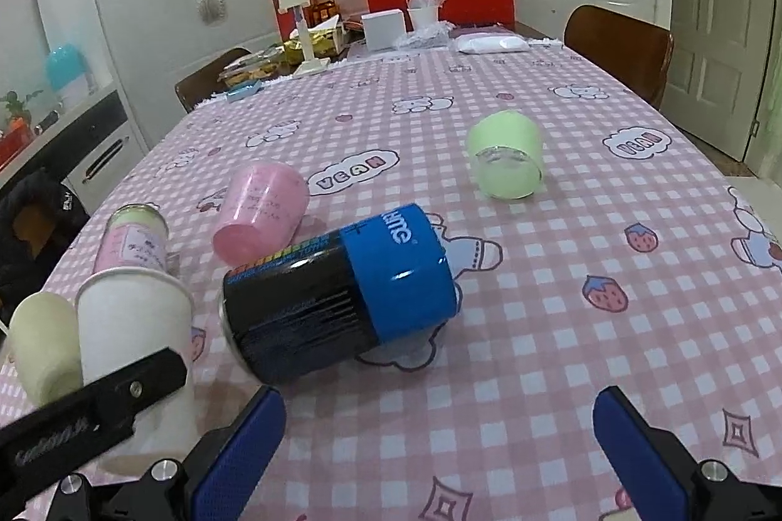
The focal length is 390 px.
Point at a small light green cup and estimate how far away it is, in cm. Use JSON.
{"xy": [503, 143], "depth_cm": 26.4}
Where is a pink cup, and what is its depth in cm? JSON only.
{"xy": [267, 197], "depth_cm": 25.1}
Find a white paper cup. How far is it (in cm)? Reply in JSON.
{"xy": [131, 310], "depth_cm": 13.6}
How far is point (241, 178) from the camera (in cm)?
26.4
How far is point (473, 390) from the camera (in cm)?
18.9
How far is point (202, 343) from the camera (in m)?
0.228
